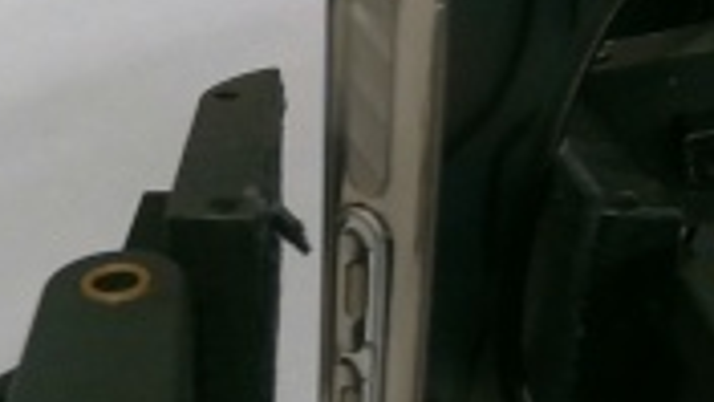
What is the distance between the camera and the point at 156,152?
10.24 inches

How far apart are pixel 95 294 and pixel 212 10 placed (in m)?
0.233

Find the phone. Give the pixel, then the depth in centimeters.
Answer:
(488, 257), 8.4 centimeters

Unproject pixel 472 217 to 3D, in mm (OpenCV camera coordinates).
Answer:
(10, 1, 81)

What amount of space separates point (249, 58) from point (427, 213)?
218 mm

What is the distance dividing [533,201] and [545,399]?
1.9 centimetres

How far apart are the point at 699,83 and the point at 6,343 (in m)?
0.189

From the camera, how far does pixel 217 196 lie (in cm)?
8.3

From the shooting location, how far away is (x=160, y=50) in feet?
0.918

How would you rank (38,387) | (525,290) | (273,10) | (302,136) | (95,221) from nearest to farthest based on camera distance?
1. (38,387)
2. (525,290)
3. (95,221)
4. (302,136)
5. (273,10)

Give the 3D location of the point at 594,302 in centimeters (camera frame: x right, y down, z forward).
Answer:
(2.0, 0.9, 7.8)

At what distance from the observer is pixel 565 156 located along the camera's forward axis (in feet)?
0.278

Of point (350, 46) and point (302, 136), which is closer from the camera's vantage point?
point (350, 46)

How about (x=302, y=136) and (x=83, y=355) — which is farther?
(x=302, y=136)

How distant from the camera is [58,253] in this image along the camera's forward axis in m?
0.237

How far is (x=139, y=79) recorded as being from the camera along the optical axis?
272 millimetres

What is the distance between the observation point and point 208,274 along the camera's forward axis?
8.0 cm

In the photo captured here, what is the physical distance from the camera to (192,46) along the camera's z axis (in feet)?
0.930
